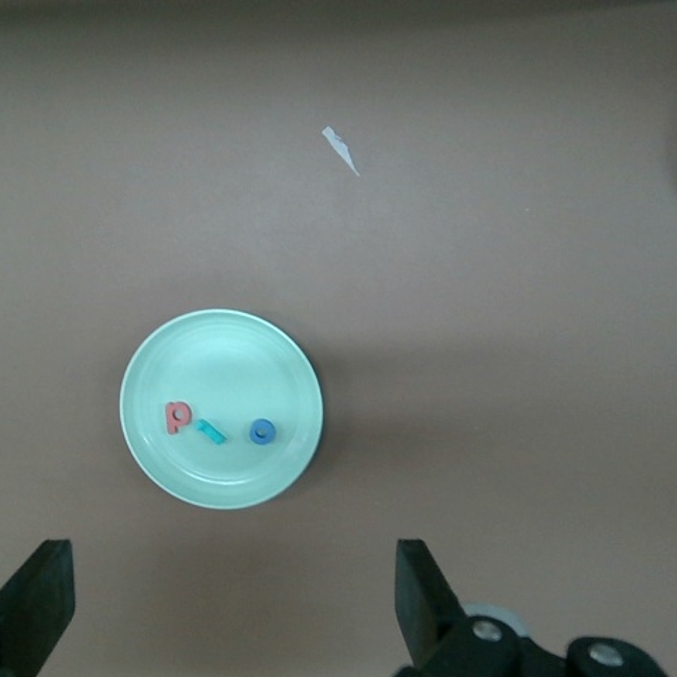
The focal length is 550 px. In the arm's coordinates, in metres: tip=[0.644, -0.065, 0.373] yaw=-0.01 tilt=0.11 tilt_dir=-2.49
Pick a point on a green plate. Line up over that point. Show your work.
Green plate: pixel (226, 340)
Where the gripper would land: (293, 350)
Gap right in the image ≈ -0.067 m
Gap up in the image ≈ 0.007 m
Image right, in the arm's axes = (cos(yaw), sin(yaw)) = (cos(-0.01), sin(-0.01)) = (1.000, -0.010)
Image up, in the arm's axes = (-sin(yaw), cos(yaw)) = (0.010, 1.000)
Move = gap right * image right + gap up * image up = -0.067 * (1.000, -0.010) + 0.007 * (0.010, 1.000) = (-0.067, 0.008) m
Goal = tip + move = (0.644, -0.065) + (-0.067, 0.008) = (0.577, -0.057) m
Distance to move = sqrt((-0.067)^2 + 0.008^2) = 0.067 m
Already lined up (within 0.02 m)? 0.067 >= 0.02, so no
